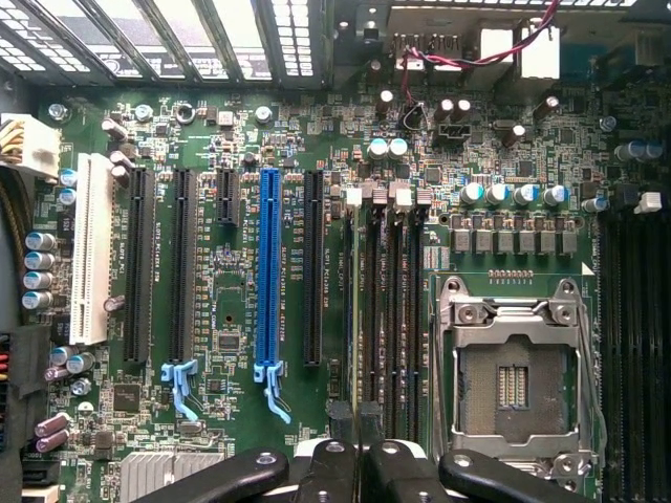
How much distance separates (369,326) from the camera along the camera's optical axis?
197 millimetres

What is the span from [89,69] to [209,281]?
11.2 cm

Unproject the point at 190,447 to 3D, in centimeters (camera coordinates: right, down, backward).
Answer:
(-6.8, 9.0, -19.3)

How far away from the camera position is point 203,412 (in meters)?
0.194

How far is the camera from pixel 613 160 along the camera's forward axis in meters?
0.205

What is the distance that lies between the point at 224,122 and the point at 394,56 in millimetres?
87

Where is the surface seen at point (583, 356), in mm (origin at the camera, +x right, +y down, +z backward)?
(119, 48, -195)

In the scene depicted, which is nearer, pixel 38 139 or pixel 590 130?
pixel 38 139

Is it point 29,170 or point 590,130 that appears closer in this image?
point 29,170

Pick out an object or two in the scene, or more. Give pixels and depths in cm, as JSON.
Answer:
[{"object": "open processor socket", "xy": [518, 381], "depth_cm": 19.5}]

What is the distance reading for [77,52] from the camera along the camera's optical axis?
0.175m

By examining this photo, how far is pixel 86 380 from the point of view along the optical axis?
0.634 feet

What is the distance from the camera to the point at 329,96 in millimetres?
204

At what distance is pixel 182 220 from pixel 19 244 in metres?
0.077

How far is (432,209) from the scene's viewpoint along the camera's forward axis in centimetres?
20.2

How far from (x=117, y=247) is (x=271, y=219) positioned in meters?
0.076

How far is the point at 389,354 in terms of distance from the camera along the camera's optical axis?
19.6 cm
